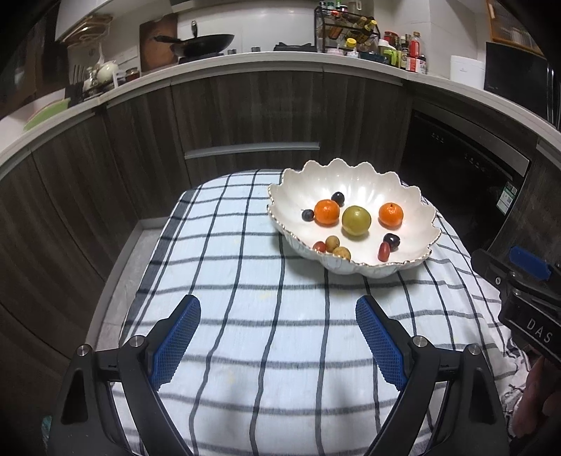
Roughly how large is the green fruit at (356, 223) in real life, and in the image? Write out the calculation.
Physical size ≈ 5.0 cm
Endpoints: (356, 205), (356, 238)
Apparent size = 238 − 205 = 33 px
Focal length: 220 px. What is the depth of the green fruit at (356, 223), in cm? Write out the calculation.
Distance = focal length × physical size / apparent size = 220 × 5.0 / 33 = 33.3 cm
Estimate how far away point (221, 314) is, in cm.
24.8
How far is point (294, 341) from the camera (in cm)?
22.3
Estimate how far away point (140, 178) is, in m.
0.86
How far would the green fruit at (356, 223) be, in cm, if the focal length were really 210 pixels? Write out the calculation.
Distance = focal length × physical size / apparent size = 210 × 5.0 / 33 = 31.8 cm
